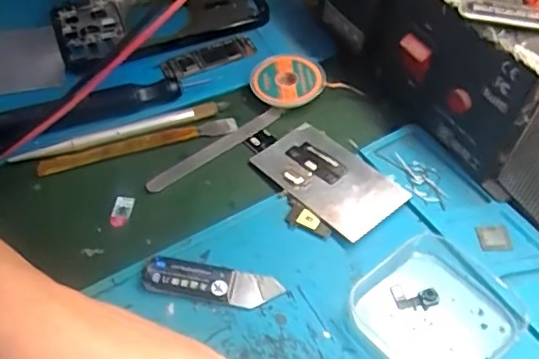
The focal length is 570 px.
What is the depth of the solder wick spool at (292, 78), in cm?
35.5
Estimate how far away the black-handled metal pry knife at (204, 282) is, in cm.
28.0
